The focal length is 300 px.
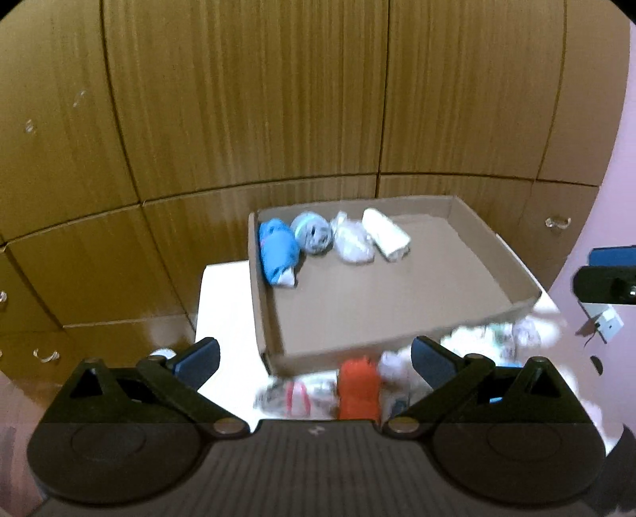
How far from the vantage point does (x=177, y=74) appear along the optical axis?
0.882ft

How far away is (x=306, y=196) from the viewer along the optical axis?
15.66 inches

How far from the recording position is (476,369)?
82 mm

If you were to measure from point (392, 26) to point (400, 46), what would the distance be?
29mm

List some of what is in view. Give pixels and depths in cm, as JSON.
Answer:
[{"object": "pale crinkled roll", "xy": [386, 234], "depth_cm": 35.8}, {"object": "white desk", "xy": [223, 302], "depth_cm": 31.8}, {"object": "blue roll", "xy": [278, 250], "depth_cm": 33.4}, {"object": "orange roll", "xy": [357, 388], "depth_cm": 21.5}, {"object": "shallow cardboard box", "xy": [397, 302], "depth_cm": 30.1}, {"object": "grey-blue roll", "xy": [313, 233], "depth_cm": 36.0}]

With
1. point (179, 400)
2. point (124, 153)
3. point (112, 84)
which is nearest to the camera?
point (179, 400)

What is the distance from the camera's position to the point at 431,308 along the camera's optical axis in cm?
29.2

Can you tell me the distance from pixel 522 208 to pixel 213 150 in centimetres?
55.2

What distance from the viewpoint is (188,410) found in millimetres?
66

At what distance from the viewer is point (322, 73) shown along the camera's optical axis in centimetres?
29.8

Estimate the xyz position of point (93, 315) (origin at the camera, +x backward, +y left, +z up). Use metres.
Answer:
(-0.469, 0.456, -0.096)

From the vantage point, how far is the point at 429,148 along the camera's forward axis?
0.373 metres

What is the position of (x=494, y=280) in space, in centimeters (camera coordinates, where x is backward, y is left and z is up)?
(-32.5, -22.4, -1.5)

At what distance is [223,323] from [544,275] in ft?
2.675

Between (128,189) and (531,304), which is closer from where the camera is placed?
(531,304)

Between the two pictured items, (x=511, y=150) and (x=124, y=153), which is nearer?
(x=124, y=153)

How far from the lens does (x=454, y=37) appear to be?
0.265 m

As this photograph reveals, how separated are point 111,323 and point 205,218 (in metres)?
0.336
